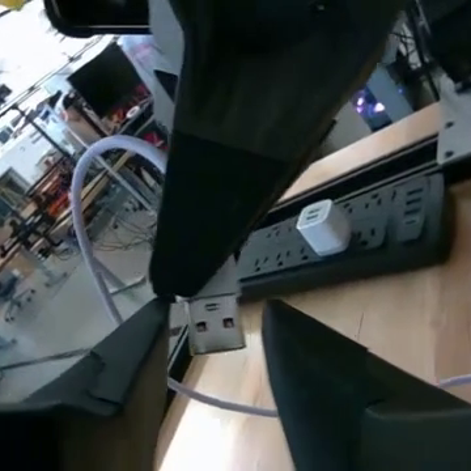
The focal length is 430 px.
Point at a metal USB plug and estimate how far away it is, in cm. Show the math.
Location: (213, 322)
Endpoints: (184, 307), (237, 302)
Size in pixels = √((237 - 184)² + (307 - 302)²) = 53 px
Physical size ≈ 1.3 cm
Distance = focal length × physical size / size in pixels = 430 × 1.3 / 53 = 10.5 cm
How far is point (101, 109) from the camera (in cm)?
315.8
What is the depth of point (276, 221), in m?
0.58
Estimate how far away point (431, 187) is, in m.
0.37
